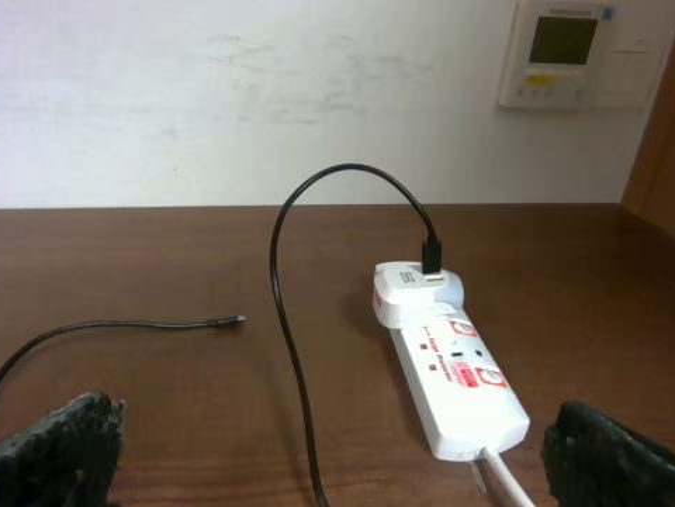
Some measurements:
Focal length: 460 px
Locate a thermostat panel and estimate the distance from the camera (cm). (567, 51), 57.6 cm
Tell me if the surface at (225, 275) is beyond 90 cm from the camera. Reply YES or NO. NO.
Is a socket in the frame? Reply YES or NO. YES.
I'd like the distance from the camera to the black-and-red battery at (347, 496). Black-and-red battery not found.
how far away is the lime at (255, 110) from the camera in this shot Lime not found.
